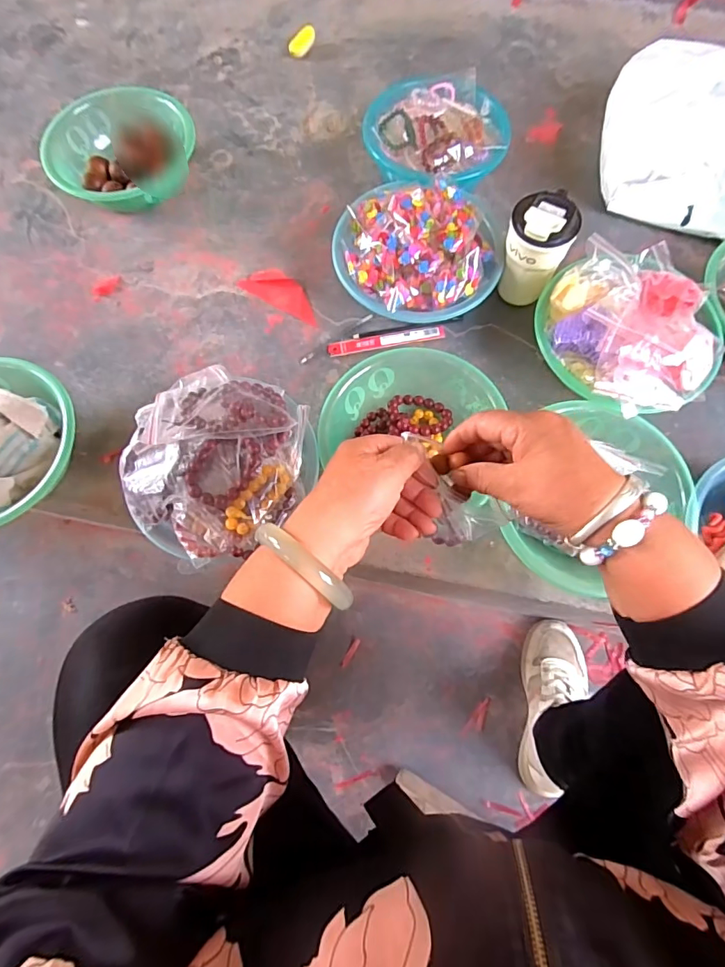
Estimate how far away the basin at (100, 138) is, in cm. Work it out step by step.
Opposite edges: (39, 148), (195, 148)
True size ≈ 25.6 cm
Apparent size = 195 − 39 = 156 px
Focal length ≈ 460 px
Depth = focal length × true size ÷ apparent size = 460 × 25.6 ÷ 156 = 75.5 cm
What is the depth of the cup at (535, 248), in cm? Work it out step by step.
Opposite edges: (552, 190), (523, 307)
True size ≈ 16.9 cm
Apparent size = √((552 − 523)² + (307 − 190)²) = 121 px
Depth = focal length × true size ÷ apparent size = 460 × 16.9 ÷ 121 = 64.2 cm
